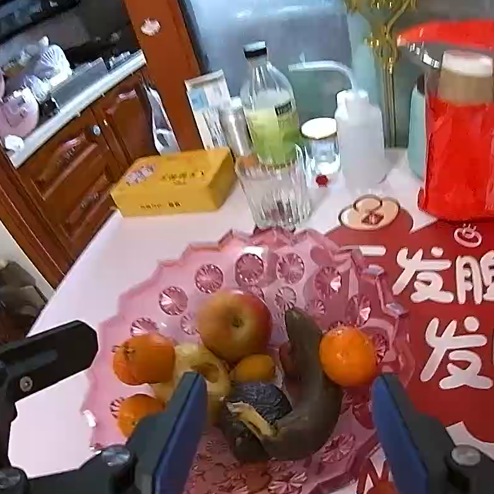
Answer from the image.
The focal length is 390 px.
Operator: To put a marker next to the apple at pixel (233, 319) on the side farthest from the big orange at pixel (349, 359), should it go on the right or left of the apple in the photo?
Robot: Left
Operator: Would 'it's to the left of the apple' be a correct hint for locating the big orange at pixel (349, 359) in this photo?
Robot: No
